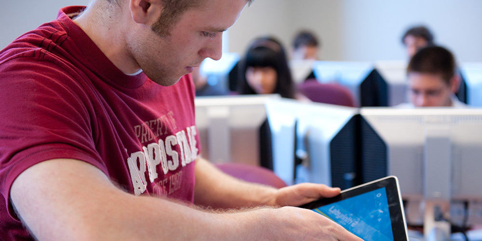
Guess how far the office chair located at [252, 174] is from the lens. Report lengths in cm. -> 174.4 cm
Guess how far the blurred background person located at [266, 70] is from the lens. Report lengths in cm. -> 286.0 cm
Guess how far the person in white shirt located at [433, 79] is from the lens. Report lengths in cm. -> 232.9 cm
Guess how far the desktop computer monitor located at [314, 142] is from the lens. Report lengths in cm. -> 174.1 cm
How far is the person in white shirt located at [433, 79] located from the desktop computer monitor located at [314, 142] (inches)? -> 31.4 in
